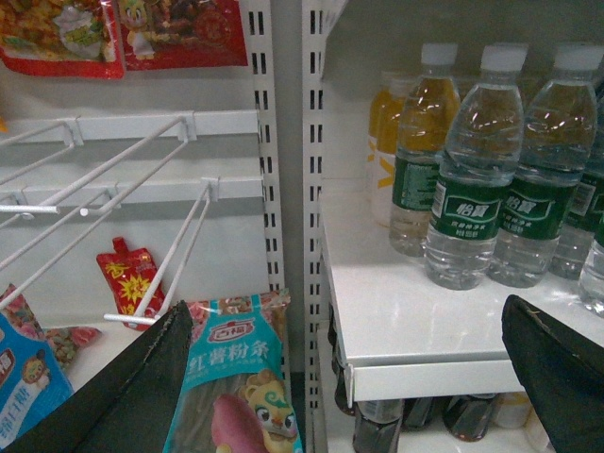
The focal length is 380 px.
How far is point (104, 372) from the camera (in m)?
0.074
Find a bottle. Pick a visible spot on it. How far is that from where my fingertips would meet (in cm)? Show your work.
Where the fingertips would meet: pixel (344, 322), depth ≈ 10.0 cm
Bottle: pixel (478, 159), depth ≈ 32.4 cm
Forward = object depth - fingertip depth = 32.4 - 10.0 = 22.4 cm
Right of the fingertips ≈ 13.4 cm
Down from the fingertips ≈ -8.8 cm
Total distance = √(forward² + right² + down²) = √(22.4² + 13.4² + (-8.8)²) = 27.5 cm
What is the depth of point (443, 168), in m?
0.347
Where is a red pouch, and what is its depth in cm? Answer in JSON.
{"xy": [128, 269], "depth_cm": 63.3}
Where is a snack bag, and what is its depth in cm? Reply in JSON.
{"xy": [233, 408], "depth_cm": 48.8}
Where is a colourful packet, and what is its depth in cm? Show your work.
Location: (166, 33)
Edges: (122, 35), (242, 30)
Apparent size = √((242 - 122)² + (35 - 30)²) = 120 px
Actual size ≈ 14.2 cm
Depth = focal length × actual size / apparent size = 380 × 14.2 / 120 = 45.0 cm
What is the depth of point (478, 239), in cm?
35.7
